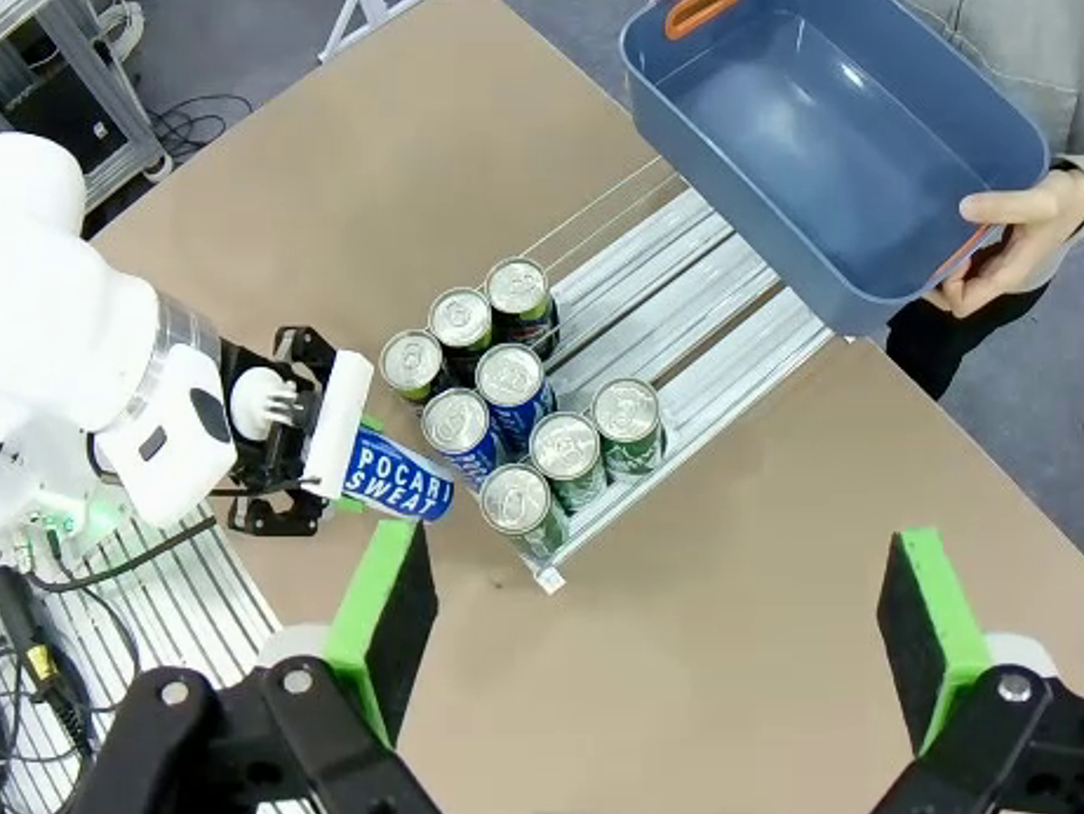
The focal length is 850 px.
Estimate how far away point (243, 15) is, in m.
2.21
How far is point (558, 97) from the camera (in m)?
0.92
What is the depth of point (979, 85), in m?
0.57
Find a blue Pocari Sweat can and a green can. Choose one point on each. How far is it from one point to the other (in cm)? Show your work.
Blue Pocari Sweat can: at (389, 476), depth: about 56.9 cm
Green can: at (629, 410), depth: about 62.2 cm
Offset in the image plane: about 17.3 cm
Depth offset = 62.2 - 56.9 = 5.3 cm
Distance = sqrt(offset in the image plane^2 + depth offset^2) = sqrt(17.3^2 + 5.3^2) = 18.1 cm
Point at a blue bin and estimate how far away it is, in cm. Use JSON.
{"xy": [826, 123], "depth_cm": 66.3}
